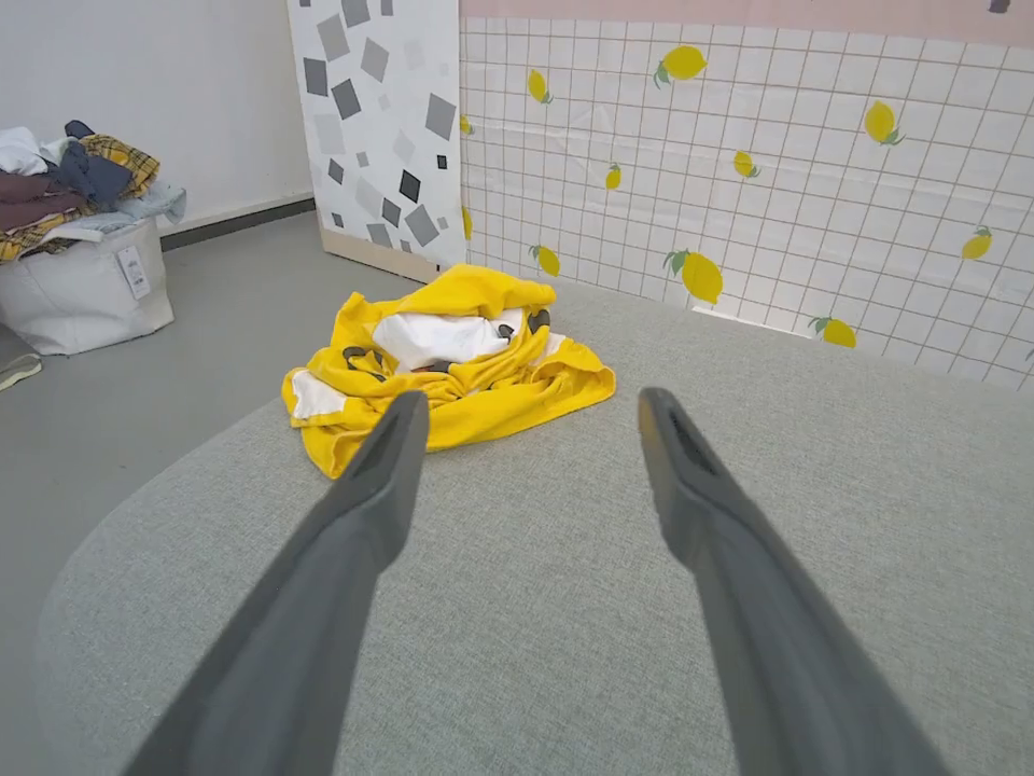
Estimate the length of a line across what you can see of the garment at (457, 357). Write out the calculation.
Actual span ≈ 19.6 cm
Edges: (285, 405), (551, 331)
Apparent span = √((551 - 285)² + (405 - 331)²) = 276 px
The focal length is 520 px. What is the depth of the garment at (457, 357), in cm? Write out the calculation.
Distance from the camera = focal length · actual span / apparent span = 520 · 19.6 / 276 = 36.9 cm
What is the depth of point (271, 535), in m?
0.282
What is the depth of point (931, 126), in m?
0.710
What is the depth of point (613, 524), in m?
0.275
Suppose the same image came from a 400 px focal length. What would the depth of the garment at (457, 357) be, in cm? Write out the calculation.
Distance from the camera = focal length · actual span / apparent span = 400 · 19.6 / 276 = 28.4 cm
